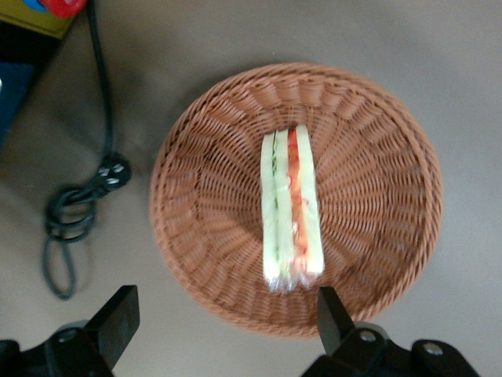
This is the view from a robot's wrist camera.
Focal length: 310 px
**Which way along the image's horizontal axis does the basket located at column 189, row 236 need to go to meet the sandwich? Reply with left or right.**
right

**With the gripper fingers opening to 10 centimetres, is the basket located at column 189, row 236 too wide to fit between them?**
yes

